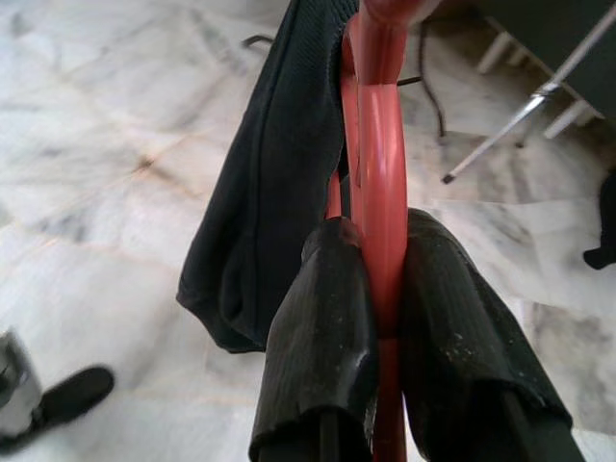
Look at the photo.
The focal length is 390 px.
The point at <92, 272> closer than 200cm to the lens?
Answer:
yes
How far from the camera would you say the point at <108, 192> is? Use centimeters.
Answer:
89cm
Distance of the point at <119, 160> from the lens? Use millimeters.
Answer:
939mm
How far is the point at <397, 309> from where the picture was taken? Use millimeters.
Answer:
70mm
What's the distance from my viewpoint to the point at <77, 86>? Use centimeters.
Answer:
102cm
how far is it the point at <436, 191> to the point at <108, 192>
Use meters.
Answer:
0.88m
